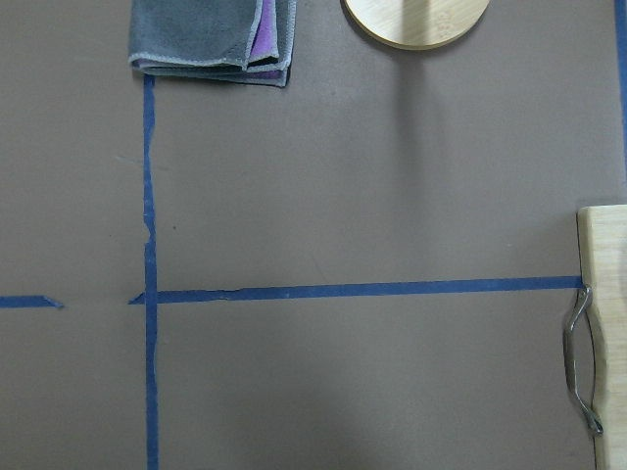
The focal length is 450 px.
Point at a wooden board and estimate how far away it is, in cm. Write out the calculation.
Location: (402, 23)
Endpoints: (360, 24), (473, 24)
Size in pixels = 473 − 360 = 113 px
Actual size ≈ 9.3 cm
Depth = focal length × actual size / size in pixels = 450 × 9.3 / 113 = 37.0 cm
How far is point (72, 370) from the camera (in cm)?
37.5
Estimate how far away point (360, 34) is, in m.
0.38
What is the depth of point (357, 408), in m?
0.37
